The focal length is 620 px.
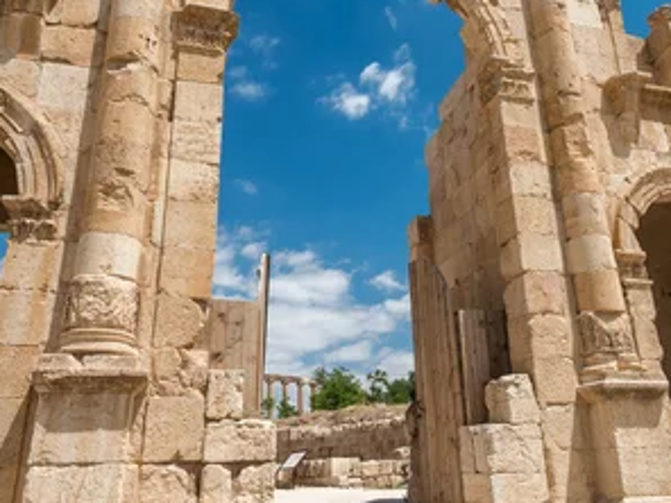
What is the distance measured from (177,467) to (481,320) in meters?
3.33

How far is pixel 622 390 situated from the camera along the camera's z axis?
5.48 meters

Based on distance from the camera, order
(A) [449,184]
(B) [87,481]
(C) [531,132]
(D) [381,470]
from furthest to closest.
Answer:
(D) [381,470], (A) [449,184], (C) [531,132], (B) [87,481]

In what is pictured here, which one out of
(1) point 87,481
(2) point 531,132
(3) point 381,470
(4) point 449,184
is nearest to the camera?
(1) point 87,481

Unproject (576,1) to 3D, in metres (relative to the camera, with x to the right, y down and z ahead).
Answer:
(3.10, -3.21, 7.63)

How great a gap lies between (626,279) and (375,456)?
10831 mm

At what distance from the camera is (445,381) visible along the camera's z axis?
6.52 metres

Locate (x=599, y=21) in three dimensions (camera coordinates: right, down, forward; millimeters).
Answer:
(3397, -2953, 7636)

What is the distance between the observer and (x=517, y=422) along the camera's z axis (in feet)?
18.1

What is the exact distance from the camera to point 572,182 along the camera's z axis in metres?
6.31

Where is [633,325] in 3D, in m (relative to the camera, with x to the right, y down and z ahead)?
(3.08, 0.75, 6.23)

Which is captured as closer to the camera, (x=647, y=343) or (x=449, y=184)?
(x=647, y=343)

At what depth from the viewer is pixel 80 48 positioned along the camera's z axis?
570cm

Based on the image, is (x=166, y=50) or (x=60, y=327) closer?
(x=60, y=327)

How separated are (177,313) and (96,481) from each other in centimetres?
134

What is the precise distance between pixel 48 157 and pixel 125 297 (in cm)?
149

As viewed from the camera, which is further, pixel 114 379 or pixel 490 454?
pixel 490 454

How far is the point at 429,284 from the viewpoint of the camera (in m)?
7.12

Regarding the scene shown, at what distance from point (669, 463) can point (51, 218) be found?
18.9 ft

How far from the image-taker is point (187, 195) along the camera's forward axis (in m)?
5.37

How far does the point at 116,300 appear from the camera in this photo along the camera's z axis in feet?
15.4

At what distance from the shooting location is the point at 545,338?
231 inches

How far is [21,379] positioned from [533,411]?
4233mm
